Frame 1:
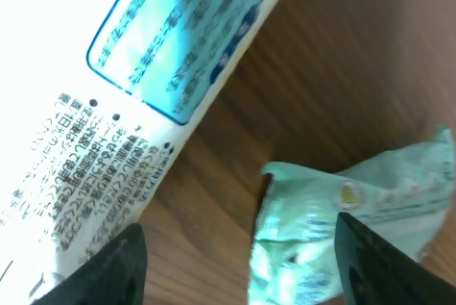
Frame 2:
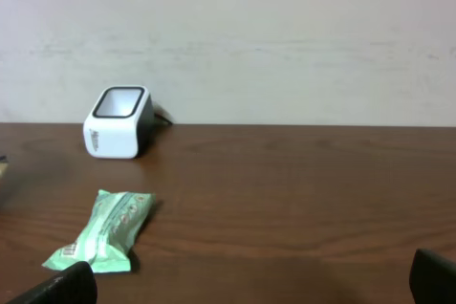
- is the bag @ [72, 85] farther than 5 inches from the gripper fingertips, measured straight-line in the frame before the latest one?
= nope
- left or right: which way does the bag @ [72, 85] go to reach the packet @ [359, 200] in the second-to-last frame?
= right
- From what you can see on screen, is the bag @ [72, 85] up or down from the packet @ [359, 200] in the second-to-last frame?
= up
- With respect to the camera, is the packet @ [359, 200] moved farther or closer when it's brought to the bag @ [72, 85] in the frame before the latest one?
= closer
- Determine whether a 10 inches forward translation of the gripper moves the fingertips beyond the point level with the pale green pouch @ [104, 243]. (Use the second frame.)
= yep
